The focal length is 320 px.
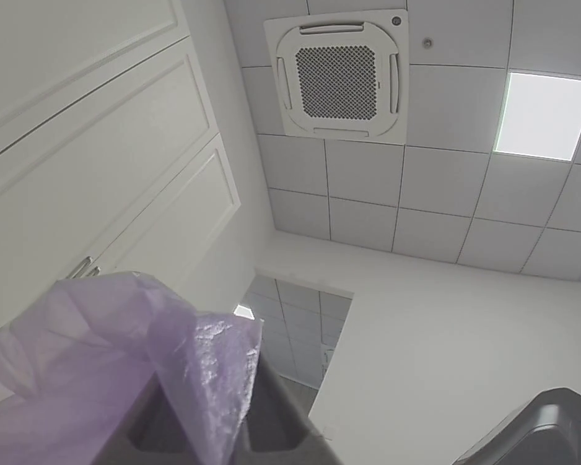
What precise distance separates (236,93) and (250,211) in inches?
40.97

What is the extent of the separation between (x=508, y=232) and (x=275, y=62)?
7.125 ft

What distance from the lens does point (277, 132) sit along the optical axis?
249.5 centimetres

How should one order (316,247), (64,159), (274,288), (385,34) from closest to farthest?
(64,159), (385,34), (316,247), (274,288)

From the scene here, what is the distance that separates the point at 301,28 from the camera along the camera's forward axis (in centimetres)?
175.4

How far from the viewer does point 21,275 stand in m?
0.584

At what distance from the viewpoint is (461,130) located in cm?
194.3

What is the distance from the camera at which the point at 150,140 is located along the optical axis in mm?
866

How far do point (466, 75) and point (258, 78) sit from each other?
1.412 m

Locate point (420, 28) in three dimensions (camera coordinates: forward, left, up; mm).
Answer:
(1562, -793, 1092)

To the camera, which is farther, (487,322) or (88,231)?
(487,322)

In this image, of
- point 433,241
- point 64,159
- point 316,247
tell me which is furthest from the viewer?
point 316,247

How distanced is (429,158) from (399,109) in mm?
444

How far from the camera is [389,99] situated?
75.43 inches

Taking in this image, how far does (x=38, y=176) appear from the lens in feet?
1.862

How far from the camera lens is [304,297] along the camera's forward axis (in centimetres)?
422.0

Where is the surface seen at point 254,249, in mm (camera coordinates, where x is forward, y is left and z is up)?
(3055, 330, -161)

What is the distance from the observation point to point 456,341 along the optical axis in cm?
239.4

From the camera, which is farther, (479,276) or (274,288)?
(274,288)

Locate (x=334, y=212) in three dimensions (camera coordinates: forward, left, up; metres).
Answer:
(2.909, -0.395, 0.170)

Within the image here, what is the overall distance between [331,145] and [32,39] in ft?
7.019

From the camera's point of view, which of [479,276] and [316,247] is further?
[316,247]

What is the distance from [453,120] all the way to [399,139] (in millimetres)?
370
